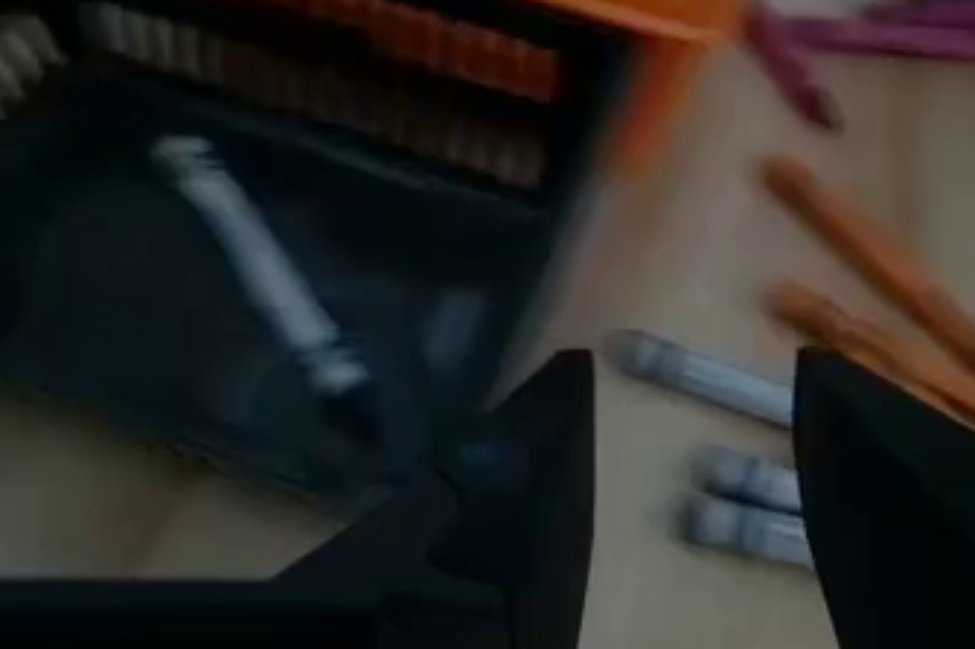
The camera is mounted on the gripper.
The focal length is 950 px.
TCP approach distance the grey crayon at (263, 269): 90 millimeters
required lateral move for the grey crayon at (263, 269): Left
